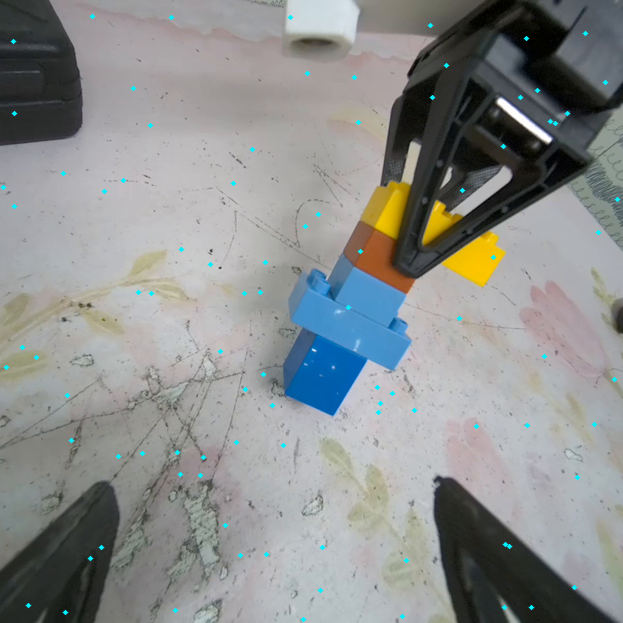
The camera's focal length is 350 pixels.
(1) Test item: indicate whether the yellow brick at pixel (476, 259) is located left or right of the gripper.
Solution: right
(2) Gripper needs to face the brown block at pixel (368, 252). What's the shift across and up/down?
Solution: right by 0.045 m, up by 0.031 m
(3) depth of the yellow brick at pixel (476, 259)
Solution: 0.173 m
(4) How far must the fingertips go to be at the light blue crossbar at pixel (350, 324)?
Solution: 0.104 m
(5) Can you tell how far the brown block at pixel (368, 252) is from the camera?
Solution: 0.172 m
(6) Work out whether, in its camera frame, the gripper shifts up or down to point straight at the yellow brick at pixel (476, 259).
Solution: up
